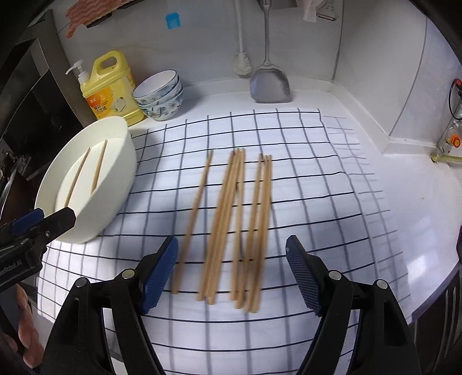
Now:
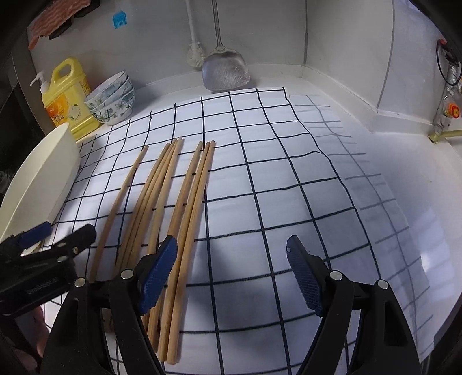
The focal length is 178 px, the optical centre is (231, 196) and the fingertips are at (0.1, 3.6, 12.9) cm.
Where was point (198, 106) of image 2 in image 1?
[251, 118]
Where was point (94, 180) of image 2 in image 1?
[162, 176]
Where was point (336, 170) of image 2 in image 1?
[353, 186]
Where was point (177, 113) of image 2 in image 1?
[233, 122]
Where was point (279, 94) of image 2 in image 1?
[315, 115]
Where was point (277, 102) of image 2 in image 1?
[314, 124]
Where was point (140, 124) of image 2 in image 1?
[197, 127]
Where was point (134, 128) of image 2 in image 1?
[192, 130]
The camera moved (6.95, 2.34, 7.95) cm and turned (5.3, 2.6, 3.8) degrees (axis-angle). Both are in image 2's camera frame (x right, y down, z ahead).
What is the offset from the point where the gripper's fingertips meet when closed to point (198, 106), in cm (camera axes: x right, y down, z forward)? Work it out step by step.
Match in image 1: (251, 118)
Lens distortion: too large to triangulate
Depth ≈ 26.2 cm
Right of the camera ≈ -5.5 cm
Down from the camera ≈ -14.9 cm
Offset = (right, down, depth) - fingertips = (-5.5, -14.9, 26.2) - (0.1, 3.6, 12.9) = (-5.6, -18.5, 13.3) cm
Would closing now pinch that exact spot? no
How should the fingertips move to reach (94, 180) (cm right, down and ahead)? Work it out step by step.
Match in image 1: (162, 176)
Lens distortion: too large to triangulate
Depth ≈ 20.8 cm
Right of the camera ≈ -20.6 cm
Down from the camera ≈ -2.4 cm
Offset = (right, down, depth) - fingertips = (-20.6, -2.4, 20.8) - (0.1, 3.6, 12.9) = (-20.7, -6.0, 7.9) cm
Would closing now pinch that exact spot? no
